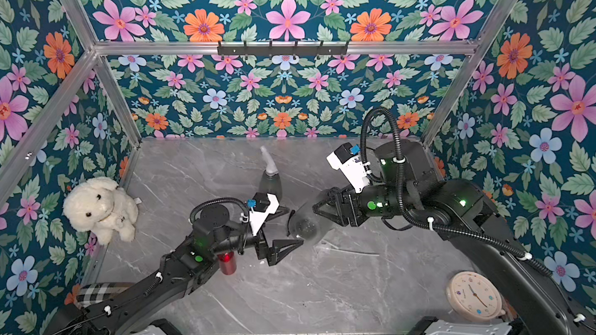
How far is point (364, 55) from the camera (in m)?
0.995
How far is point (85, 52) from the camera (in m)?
0.935
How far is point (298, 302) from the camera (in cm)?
83.9
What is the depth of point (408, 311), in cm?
82.8
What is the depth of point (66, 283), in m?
0.861
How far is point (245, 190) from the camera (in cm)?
108.5
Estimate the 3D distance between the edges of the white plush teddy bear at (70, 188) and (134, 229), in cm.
21.7
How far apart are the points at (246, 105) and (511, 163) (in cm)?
84.8
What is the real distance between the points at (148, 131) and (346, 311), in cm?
98.0
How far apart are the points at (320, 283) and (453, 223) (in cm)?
52.7
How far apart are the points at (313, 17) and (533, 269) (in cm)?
78.6
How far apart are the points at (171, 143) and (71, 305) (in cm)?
84.5
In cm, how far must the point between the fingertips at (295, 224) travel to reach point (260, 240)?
10.8
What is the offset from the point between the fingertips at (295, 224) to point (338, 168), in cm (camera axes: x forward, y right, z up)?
-12.2, 7.0, 12.9
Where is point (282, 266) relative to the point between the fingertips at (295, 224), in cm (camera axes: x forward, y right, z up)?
20.6, -2.0, -16.5
